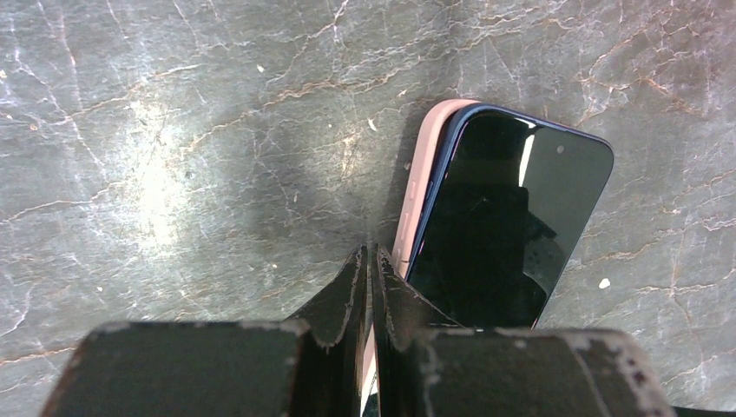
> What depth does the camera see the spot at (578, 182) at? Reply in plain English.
From the lens, the spot at (578, 182) is about 16.2 centimeters away.
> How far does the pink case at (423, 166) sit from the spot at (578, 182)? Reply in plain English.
Straight-line distance, the spot at (578, 182) to the pink case at (423, 166): 7.5 centimeters.
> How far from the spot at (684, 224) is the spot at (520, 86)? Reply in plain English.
The spot at (520, 86) and the spot at (684, 224) are 13.9 centimeters apart.
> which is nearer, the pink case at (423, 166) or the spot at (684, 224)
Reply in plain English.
When the pink case at (423, 166) and the spot at (684, 224) are compared by distance to the camera, the closer is the pink case at (423, 166).
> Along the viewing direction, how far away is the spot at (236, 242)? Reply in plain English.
The range from the camera to the spot at (236, 242) is 13.6 centimeters.
